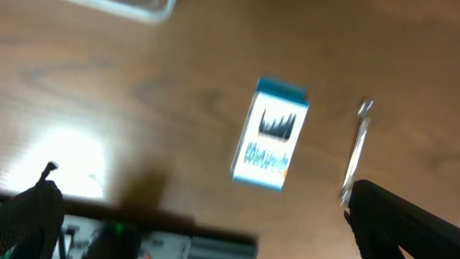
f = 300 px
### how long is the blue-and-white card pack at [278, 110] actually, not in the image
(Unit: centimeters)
The longest measurement of the blue-and-white card pack at [278, 110] is around 15.0cm.

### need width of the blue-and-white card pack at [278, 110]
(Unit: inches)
The width of the blue-and-white card pack at [278, 110] is 3.1in.

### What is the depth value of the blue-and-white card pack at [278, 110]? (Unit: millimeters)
The camera is separated from the blue-and-white card pack at [278, 110] by 414mm.

